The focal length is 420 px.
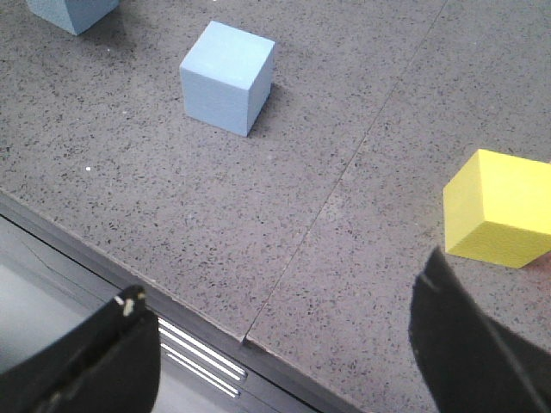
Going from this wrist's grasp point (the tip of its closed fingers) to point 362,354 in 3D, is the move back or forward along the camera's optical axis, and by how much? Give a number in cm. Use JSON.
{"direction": "forward", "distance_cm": 17.7}

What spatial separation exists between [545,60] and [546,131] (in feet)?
0.35

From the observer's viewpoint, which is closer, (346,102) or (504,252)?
(504,252)

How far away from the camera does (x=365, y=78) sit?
42.8 cm

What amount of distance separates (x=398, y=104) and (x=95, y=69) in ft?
0.94

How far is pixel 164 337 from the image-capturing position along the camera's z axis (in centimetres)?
57.0

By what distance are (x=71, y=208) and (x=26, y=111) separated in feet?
0.35

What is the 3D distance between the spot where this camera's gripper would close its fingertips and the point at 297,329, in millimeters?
191

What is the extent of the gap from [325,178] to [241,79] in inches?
4.24

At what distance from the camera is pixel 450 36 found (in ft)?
1.56

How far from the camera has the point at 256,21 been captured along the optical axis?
453mm

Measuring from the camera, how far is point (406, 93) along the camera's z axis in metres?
0.42

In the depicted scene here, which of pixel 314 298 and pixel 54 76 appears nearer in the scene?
pixel 314 298

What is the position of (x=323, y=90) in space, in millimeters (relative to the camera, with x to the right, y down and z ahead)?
(49, -103, 413)

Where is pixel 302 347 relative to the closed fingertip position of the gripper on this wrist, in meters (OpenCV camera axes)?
(0.017, 0.071, 0.175)

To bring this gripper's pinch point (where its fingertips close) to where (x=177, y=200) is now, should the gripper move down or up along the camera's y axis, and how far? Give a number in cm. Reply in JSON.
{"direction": "up", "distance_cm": 2.8}

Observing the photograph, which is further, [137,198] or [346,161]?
[346,161]

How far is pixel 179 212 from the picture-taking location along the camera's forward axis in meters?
0.33

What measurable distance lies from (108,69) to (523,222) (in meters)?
0.37

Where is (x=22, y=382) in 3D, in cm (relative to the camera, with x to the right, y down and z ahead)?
(-4.2, 3.1, 7.1)

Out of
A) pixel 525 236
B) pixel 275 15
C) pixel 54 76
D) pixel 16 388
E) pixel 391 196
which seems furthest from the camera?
pixel 275 15

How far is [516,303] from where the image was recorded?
324 millimetres

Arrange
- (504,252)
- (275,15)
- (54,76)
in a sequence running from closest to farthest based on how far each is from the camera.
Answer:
(504,252) < (54,76) < (275,15)

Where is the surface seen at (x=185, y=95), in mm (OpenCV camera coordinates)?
(-74, -86, 358)

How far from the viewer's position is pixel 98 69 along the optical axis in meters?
0.40

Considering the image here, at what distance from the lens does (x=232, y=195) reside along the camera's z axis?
344 mm

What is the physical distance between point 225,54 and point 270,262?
6.62 inches
